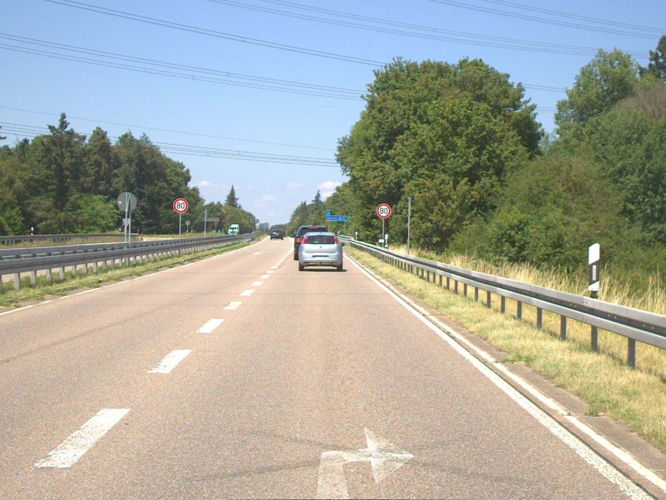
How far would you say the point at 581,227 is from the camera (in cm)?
4412

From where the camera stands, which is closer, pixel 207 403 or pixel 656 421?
pixel 656 421

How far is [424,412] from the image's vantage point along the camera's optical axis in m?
12.2

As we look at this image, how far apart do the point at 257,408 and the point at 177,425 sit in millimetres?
1243

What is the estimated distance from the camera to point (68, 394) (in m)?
13.2

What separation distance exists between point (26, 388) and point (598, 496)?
279 inches

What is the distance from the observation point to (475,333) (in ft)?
69.9

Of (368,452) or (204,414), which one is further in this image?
(204,414)

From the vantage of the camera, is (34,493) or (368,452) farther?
(368,452)

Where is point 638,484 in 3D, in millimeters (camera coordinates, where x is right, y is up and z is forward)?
(1868, -1426, 8722)

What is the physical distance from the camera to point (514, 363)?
16434 mm

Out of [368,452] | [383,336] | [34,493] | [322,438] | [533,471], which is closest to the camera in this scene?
[34,493]

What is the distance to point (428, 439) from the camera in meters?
10.7

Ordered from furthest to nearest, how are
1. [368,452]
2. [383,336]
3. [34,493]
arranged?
1. [383,336]
2. [368,452]
3. [34,493]

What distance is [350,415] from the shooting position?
39.2 ft

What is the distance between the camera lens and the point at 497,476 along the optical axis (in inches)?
360

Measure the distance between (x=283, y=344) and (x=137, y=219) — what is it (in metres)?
36.0

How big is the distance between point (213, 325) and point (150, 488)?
560 inches

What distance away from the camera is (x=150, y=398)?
1320 centimetres

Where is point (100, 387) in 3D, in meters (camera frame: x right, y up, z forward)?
(-2.26, -1.33, 13.87)

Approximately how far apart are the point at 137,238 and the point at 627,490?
46.8 m

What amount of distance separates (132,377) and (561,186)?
35.5 m

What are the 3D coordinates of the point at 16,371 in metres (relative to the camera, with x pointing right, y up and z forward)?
(-3.38, -1.29, 15.23)
